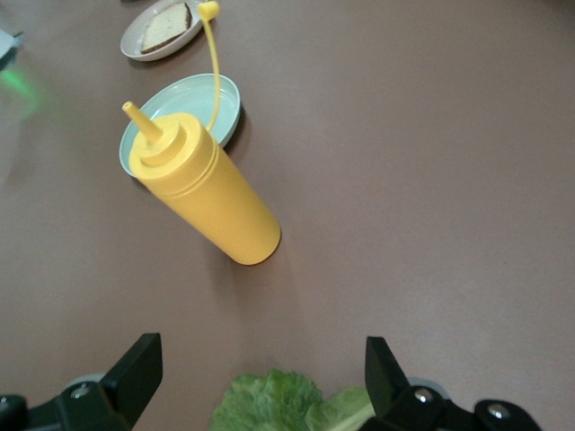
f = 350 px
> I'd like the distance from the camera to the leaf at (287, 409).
Roughly 27.9cm.
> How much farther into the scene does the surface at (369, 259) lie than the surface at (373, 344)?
Roughly 19.3cm.
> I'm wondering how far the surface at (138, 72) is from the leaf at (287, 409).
Roughly 65.1cm.
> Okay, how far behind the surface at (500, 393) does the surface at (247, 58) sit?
Roughly 31.6cm.
